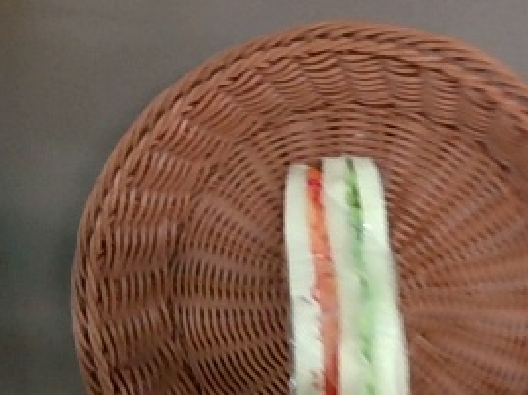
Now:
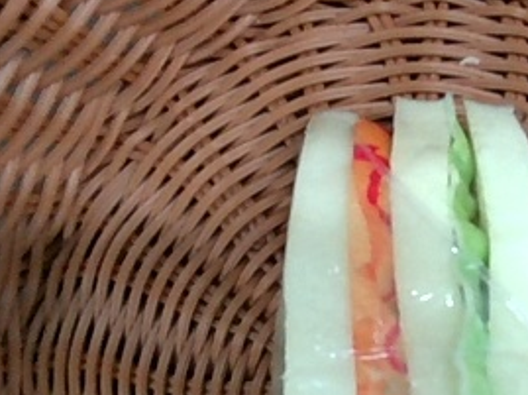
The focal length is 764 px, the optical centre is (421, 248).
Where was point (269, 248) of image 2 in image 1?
[275, 223]
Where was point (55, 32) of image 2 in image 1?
[182, 140]
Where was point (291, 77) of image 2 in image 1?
[281, 146]
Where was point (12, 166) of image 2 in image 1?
[164, 195]
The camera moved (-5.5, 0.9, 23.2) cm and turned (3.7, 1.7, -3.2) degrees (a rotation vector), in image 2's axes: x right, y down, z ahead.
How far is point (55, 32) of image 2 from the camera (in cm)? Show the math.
Same point in image 1: (182, 140)
Lens distortion: small
With the camera's turn undone = (182, 140) rotated by (-3.7, -1.7, 3.2) degrees = (164, 175)
Parallax in y = 175 − 32 = 143 px
Pixels from centre = 175 − 248 = -73 px
Depth = (focal length × move down − pixels from centre × move ahead) ÷ parallax = (764 × 0.9 − (-73) × 23.2) ÷ 143 = (687.6 − (-1693.6)) ÷ 143 = 2381.2 ÷ 143 = 16.7 cm
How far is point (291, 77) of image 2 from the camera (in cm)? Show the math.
Same point in image 1: (281, 146)
Lens distortion: small
With the camera's turn undone = (281, 146) rotated by (-3.7, -1.7, 3.2) degrees = (263, 187)
Parallax in y = 187 − 77 = 110 px
Pixels from centre = 187 − 248 = -61 px
Depth = (focal length × move down − pixels from centre × move ahead) ÷ parallax = (764 × 0.9 − (-61) × 23.2) ÷ 110 = (687.6 − (-1415.2)) ÷ 110 = 2102.8 ÷ 110 = 19.1 cm
